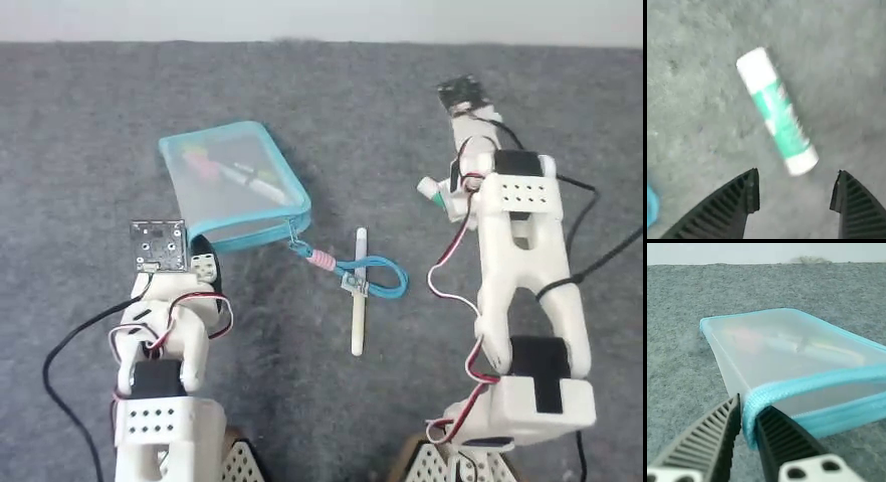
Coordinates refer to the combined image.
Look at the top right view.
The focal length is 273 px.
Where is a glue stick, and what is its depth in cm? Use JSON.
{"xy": [777, 110], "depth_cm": 17.7}
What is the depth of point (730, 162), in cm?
19.0
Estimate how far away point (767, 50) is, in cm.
18.6
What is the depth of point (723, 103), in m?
0.186
